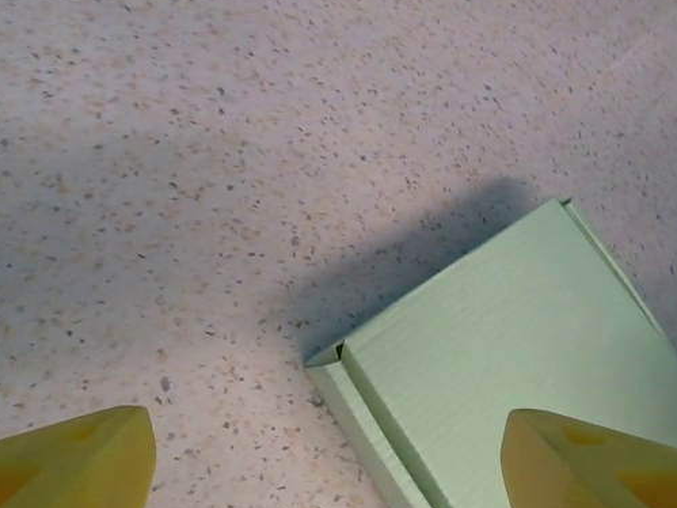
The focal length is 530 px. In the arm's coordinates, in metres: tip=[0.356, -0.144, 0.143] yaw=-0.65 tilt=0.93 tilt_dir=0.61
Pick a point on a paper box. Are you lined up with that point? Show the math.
Paper box: at (535, 322)
Where the gripper would land if it went straight down: (203, 447)
Error right in the picture ≈ 0.131 m
Error up in the picture ≈ 0.051 m
Picture right, in the arm's axes = (cos(yaw), sin(yaw)) = (cos(-0.65), sin(-0.65)) = (0.796, -0.605)
Picture up, in the arm's axes = (-sin(yaw), cos(yaw)) = (0.605, 0.796)
Move = error right × picture right + error up × picture up = 0.131 × (0.796, -0.605) + 0.051 × (0.605, 0.796) = (0.135, -0.039) m
Target = tip + move = (0.356, -0.144) + (0.135, -0.039) = (0.491, -0.183) m
Length of the move = √(0.135² + (-0.039)²) = 0.141 m
Lined up (within 0.02 m)? 0.141 ≥ 0.02, so no
